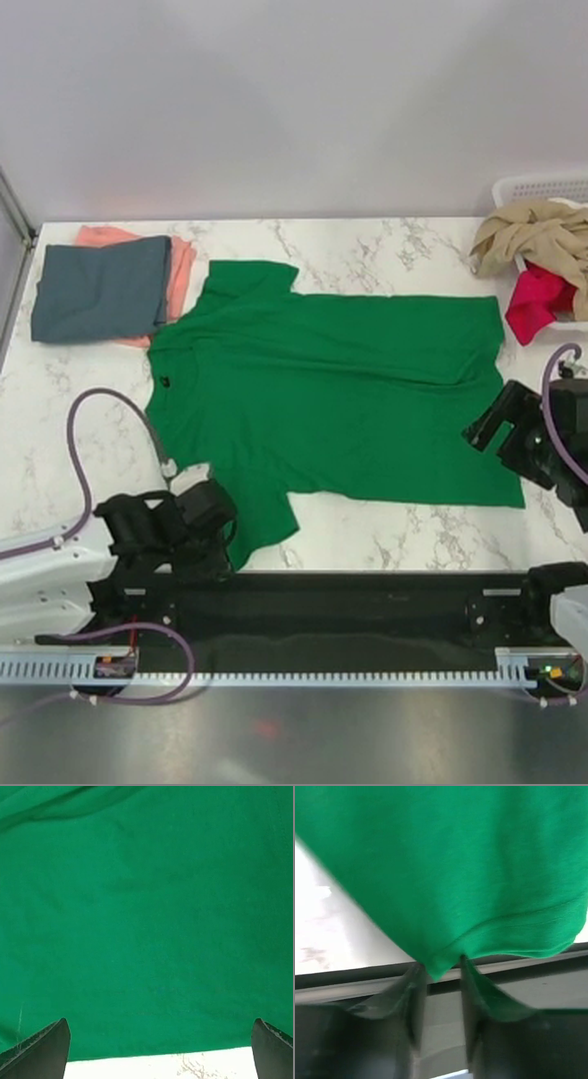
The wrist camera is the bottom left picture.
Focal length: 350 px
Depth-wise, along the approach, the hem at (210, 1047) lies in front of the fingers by 0.051 m.
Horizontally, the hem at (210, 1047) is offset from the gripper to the right.
